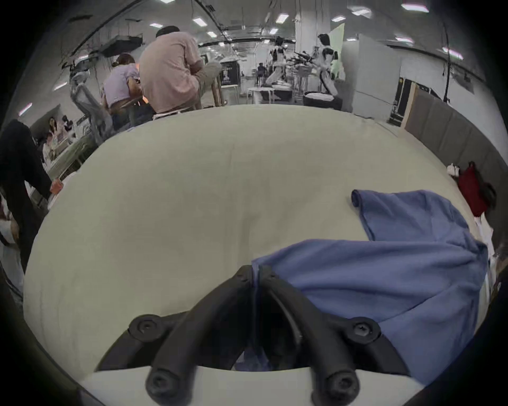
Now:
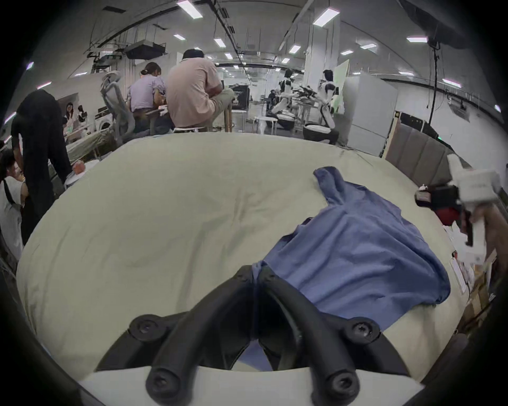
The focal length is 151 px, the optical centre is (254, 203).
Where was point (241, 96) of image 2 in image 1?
[231, 72]
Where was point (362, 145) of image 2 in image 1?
[368, 112]
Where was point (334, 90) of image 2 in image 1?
[332, 54]
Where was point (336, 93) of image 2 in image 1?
[336, 57]
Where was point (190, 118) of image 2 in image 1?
[171, 100]
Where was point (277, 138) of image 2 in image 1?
[278, 107]
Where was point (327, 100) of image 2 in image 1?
[326, 66]
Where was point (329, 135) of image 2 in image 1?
[332, 103]
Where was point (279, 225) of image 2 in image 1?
hidden
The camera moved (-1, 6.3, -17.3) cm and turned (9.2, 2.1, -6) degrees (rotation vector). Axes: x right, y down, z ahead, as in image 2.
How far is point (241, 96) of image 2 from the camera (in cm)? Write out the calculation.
Match in image 1: (231, 72)
Lens distortion: too large to triangulate
Depth by eye ≈ 561.3 cm
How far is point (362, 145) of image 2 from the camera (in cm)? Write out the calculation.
Match in image 1: (368, 112)
Lens distortion: too large to triangulate
Depth by eye ≈ 249.2 cm
